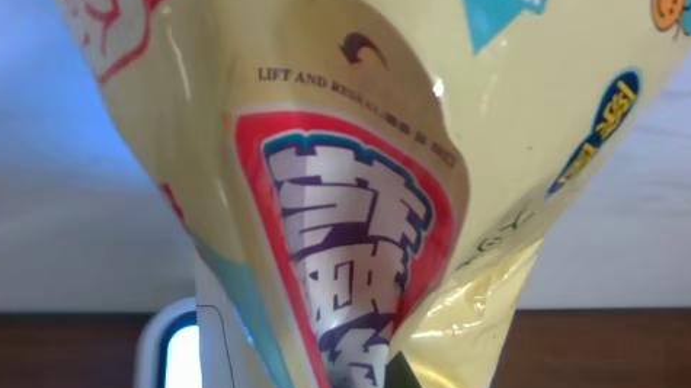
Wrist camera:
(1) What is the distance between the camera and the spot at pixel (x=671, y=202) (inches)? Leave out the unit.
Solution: 10.8
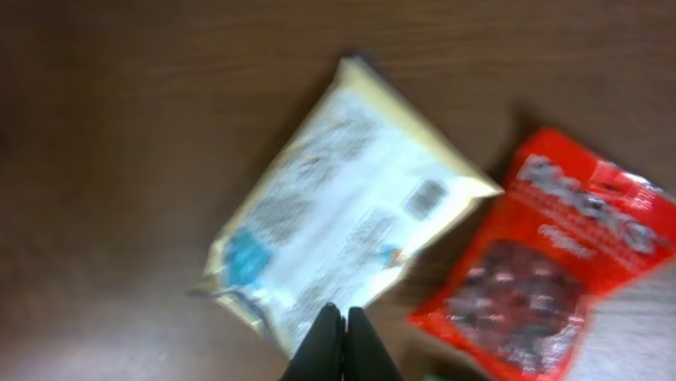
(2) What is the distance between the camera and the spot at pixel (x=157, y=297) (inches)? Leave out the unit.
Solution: 13.2
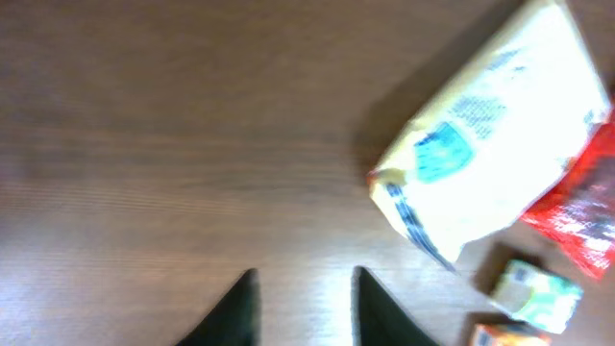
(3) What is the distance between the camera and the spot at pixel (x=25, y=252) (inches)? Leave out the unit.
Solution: 8.0
